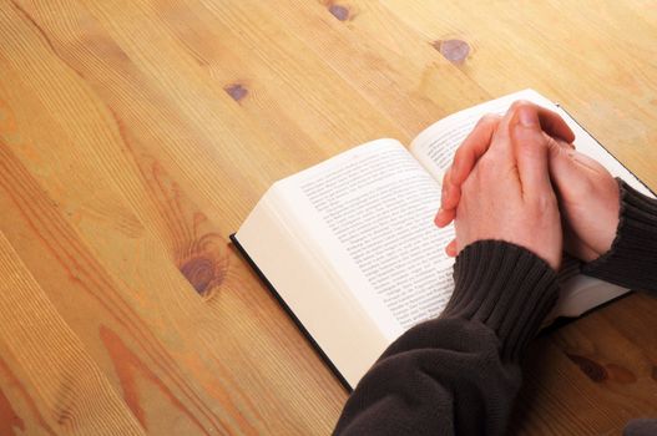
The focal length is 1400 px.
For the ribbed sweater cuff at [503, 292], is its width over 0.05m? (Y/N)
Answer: Y
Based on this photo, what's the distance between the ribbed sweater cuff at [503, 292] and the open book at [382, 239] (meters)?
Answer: approximately 0.102m
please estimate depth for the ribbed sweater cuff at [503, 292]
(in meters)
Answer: approximately 0.989m
